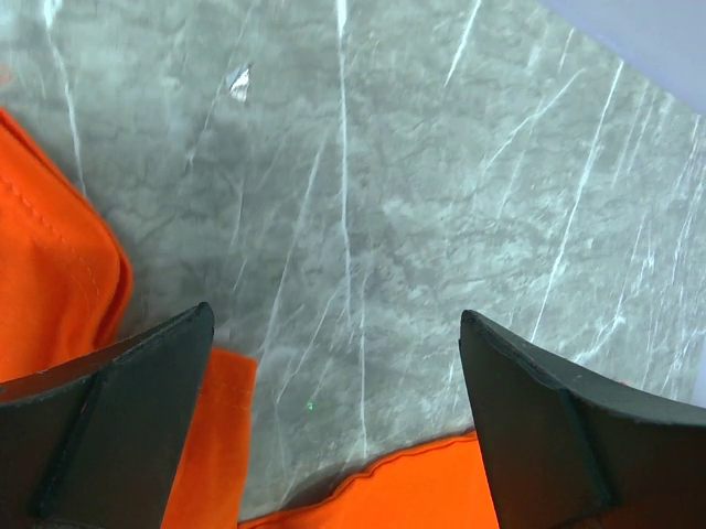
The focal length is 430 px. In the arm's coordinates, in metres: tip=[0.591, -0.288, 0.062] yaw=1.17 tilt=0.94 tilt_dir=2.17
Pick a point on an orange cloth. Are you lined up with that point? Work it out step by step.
Orange cloth: at (67, 274)
Going straight down, the gripper lands at: (280, 298)
Error right in the image ≈ -0.075 m
Error up in the image ≈ 0.016 m
Image right, in the arm's axes = (cos(yaw), sin(yaw)) = (cos(1.17), sin(1.17)) = (0.390, 0.921)
Image up, in the arm's axes = (-sin(yaw), cos(yaw)) = (-0.921, 0.390)
Move = error right * image right + error up * image up = -0.075 * (0.390, 0.921) + 0.016 * (-0.921, 0.390) = (-0.044, -0.063) m
Target = tip + move = (0.591, -0.288) + (-0.044, -0.063) = (0.547, -0.351) m
Distance to move = sqrt((-0.044)^2 + (-0.063)^2) = 0.077 m
Lined up (within 0.02 m)? 0.077 >= 0.02, so no
